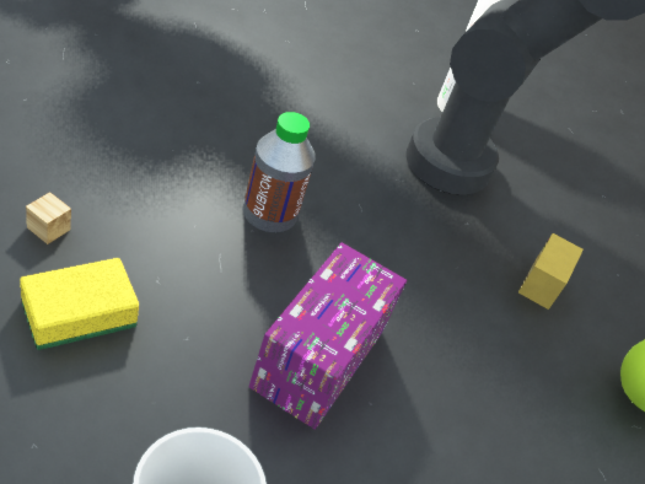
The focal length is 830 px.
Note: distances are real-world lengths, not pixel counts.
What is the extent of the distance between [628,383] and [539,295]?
0.410 ft

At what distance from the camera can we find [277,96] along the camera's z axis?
39.22 inches

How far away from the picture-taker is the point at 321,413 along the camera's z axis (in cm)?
67.6

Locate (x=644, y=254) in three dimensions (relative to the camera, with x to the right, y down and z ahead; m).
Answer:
(0.361, 0.015, 0.952)

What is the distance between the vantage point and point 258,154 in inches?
31.06

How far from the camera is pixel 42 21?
0.991 meters

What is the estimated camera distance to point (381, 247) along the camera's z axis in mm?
862

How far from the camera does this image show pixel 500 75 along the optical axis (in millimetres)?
835

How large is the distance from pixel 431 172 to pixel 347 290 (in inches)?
10.83

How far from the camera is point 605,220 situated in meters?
0.978

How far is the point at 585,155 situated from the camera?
1059mm

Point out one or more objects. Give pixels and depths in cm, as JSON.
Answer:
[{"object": "cube", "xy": [48, 218], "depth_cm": 74.6}, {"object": "sponge", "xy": [79, 302], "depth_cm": 68.6}, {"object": "box", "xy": [326, 334], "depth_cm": 66.7}, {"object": "block", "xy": [551, 270], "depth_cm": 83.6}]

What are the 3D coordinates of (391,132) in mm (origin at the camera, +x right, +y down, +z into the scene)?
(82, -131, 1000)

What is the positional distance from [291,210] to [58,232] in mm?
226
